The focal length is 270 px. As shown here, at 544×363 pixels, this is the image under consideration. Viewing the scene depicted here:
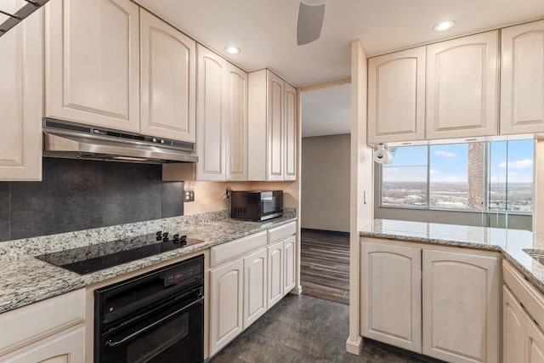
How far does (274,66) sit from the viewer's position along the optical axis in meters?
2.57

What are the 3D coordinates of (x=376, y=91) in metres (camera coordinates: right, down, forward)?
(0.87, -0.75, 2.28)

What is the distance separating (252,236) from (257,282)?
0.43 metres

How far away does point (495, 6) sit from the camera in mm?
1648

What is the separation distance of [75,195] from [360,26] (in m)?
2.18

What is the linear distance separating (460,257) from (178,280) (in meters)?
1.83

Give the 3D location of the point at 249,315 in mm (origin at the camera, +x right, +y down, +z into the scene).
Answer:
(-188, 1118, 2275)

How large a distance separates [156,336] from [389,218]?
5724mm

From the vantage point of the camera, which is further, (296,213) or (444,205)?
(444,205)

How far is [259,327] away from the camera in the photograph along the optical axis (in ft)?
7.93

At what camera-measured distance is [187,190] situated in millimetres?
2471

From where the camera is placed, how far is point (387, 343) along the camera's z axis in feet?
6.82

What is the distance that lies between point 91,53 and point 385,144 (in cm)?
220

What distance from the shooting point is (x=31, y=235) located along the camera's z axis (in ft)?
4.95

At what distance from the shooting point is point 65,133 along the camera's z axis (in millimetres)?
1370

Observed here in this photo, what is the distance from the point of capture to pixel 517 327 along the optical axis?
143 cm

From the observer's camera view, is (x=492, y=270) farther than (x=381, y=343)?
No

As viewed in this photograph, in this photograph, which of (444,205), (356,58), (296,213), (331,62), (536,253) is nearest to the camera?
(536,253)

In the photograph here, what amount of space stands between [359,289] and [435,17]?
1.99 m

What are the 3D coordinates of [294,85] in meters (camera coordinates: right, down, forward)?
(0.25, -1.08, 3.08)

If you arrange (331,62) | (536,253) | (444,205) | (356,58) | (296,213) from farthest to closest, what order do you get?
(444,205) → (296,213) → (331,62) → (356,58) → (536,253)

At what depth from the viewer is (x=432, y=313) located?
1908 millimetres

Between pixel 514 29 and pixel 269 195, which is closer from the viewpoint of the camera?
pixel 514 29
